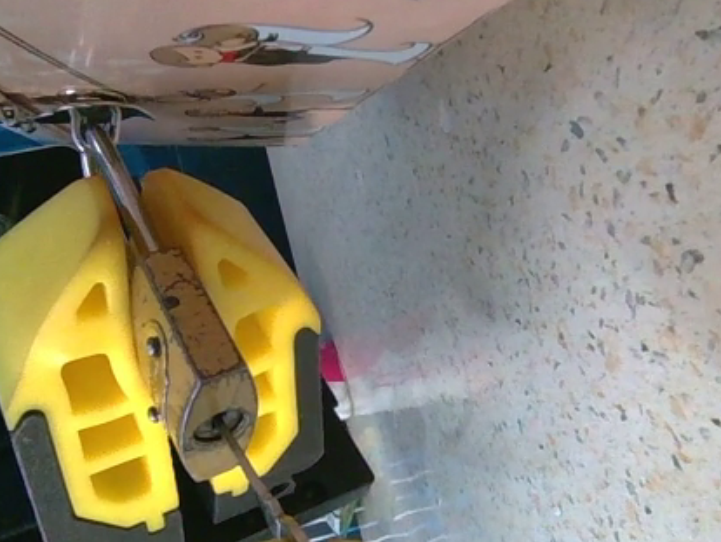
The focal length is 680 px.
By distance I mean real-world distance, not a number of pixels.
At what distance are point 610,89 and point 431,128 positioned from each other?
3.83 inches

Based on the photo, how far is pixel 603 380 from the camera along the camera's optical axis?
15.5cm

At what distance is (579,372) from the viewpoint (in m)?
0.165

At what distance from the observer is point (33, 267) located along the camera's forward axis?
0.352 ft

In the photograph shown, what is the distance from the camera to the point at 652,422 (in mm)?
140

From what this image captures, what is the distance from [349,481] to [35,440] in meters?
0.081

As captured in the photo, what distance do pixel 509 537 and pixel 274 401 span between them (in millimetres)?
145

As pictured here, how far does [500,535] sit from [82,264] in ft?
0.642

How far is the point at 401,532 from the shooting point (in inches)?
17.25

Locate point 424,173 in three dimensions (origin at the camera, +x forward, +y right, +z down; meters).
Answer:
(0.242, 0.022, -0.033)

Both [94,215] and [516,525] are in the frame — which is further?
[516,525]

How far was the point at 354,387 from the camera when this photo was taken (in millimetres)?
486

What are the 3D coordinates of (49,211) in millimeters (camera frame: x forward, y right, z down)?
(111, -52, -10)

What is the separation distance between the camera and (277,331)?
123 mm

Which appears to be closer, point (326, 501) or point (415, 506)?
point (326, 501)

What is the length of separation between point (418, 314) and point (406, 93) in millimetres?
91

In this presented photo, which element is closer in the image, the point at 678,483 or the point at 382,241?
the point at 678,483

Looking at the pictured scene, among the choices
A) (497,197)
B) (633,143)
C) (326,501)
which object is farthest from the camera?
(497,197)

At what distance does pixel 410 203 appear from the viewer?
266 mm

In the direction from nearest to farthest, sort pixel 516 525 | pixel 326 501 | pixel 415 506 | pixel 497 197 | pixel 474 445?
1. pixel 326 501
2. pixel 497 197
3. pixel 516 525
4. pixel 474 445
5. pixel 415 506

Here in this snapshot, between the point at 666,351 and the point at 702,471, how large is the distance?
2.3 cm

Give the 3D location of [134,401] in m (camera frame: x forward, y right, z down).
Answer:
(0.114, -0.039, 0.023)

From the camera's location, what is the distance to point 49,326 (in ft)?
0.333
